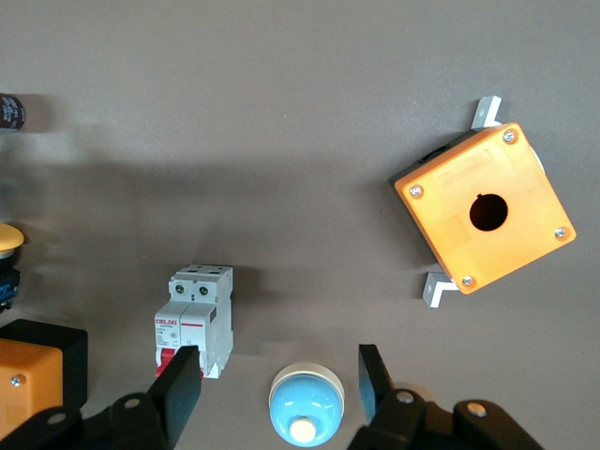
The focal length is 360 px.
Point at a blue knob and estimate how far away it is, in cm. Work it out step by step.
Pixel: (306, 410)
Edges: (269, 405), (344, 405)
Size in the image = 344 - 269 = 75 px
True size ~ 6.1 cm
Distance = focal length * true size / size in the image = 360 * 6.1 / 75 = 29.3 cm
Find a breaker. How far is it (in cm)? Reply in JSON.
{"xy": [195, 320], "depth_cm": 24.0}
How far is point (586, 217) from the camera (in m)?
0.263
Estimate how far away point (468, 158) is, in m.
0.202
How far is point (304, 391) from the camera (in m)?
0.283
